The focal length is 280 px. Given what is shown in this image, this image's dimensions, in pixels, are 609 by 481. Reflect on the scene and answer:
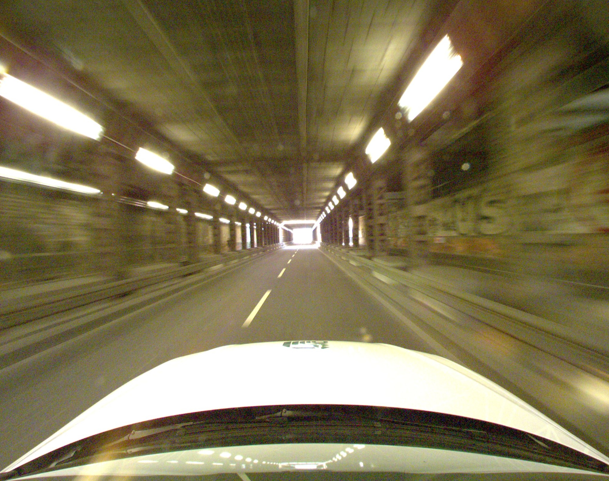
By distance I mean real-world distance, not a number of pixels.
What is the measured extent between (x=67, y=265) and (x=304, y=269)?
10.9m

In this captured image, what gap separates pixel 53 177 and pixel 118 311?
10211 millimetres

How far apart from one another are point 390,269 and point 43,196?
14.4 m

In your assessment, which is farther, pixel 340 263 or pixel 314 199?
pixel 314 199

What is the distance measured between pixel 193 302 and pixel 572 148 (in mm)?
12707

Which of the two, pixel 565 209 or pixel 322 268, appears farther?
pixel 322 268

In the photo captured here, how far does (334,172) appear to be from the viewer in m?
13.8

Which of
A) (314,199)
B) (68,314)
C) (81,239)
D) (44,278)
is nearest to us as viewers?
(68,314)

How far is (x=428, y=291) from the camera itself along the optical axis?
5.16 meters

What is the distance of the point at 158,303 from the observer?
286 inches

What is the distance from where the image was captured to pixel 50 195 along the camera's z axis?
39.1 ft

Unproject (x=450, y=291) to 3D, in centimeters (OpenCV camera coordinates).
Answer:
(222, 76, 425)

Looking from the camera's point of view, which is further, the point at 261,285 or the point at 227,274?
the point at 227,274

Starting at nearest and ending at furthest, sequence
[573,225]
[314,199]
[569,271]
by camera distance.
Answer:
[569,271] → [573,225] → [314,199]

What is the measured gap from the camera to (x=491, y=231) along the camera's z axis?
13.3 meters

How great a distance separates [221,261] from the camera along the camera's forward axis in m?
14.5

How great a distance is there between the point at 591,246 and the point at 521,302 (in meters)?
8.06

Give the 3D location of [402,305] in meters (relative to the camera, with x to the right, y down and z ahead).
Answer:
(1.98, 1.29, 5.67)

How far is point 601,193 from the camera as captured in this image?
839cm

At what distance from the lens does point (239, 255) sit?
18416mm

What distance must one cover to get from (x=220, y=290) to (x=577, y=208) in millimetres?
11814

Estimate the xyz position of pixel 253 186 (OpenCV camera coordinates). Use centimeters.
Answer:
(-310, -323, 1670)

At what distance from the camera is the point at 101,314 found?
18.3 feet
